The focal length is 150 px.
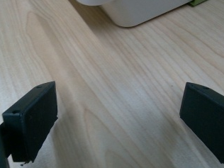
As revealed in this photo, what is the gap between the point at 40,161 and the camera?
0.09m

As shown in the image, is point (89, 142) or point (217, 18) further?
point (217, 18)

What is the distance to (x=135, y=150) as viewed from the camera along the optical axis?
97 millimetres

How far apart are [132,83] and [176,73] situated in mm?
39

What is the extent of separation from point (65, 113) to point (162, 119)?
0.07 meters

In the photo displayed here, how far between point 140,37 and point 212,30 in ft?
0.25

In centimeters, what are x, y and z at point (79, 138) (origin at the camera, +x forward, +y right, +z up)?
(9.8, -2.1, -3.5)

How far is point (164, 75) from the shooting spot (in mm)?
128

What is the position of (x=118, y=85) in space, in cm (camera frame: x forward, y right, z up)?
(12.0, 0.4, -0.1)

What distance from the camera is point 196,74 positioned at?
0.429 ft

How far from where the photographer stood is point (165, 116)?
0.11 meters

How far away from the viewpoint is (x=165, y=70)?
13.0 cm

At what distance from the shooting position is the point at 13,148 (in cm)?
6.1

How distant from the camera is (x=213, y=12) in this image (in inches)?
6.94

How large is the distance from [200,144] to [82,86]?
3.49 inches

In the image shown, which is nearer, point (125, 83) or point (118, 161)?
point (118, 161)

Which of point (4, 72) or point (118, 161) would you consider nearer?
point (118, 161)

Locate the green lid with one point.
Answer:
[201, 0]
